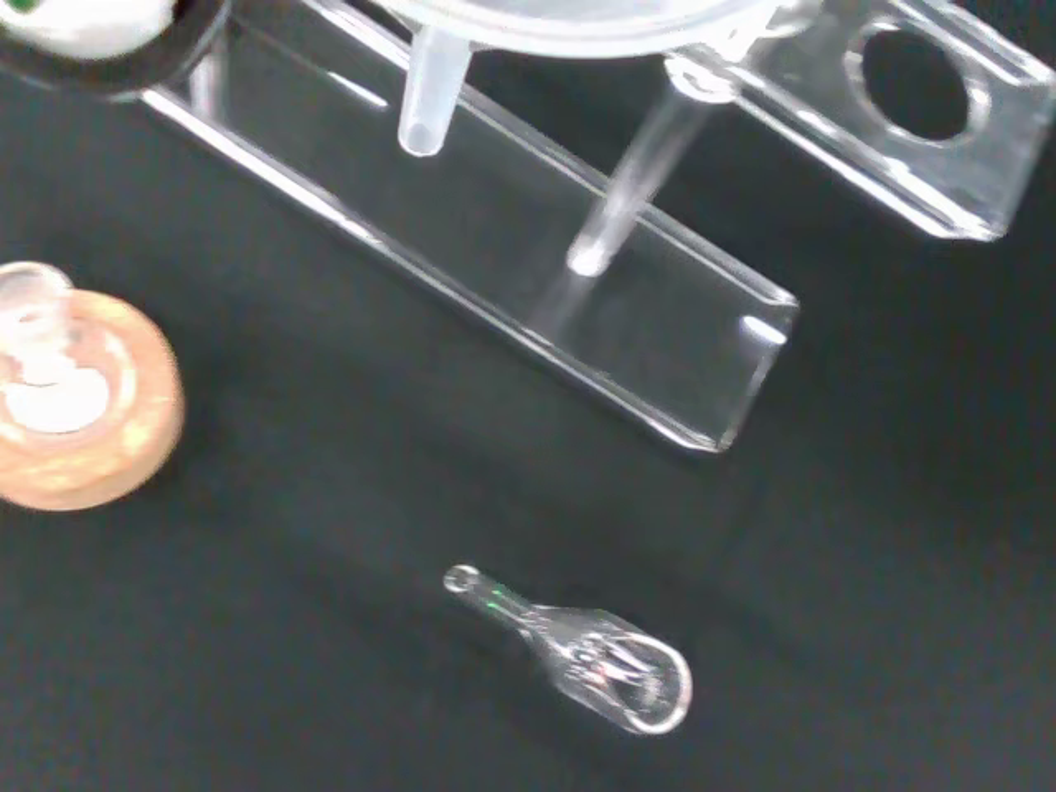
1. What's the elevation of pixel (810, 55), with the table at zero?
roughly 18.4 centimetres
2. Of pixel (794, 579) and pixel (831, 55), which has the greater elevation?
pixel (831, 55)
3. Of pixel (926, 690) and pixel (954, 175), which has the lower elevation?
pixel (926, 690)
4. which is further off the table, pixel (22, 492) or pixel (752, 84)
pixel (752, 84)
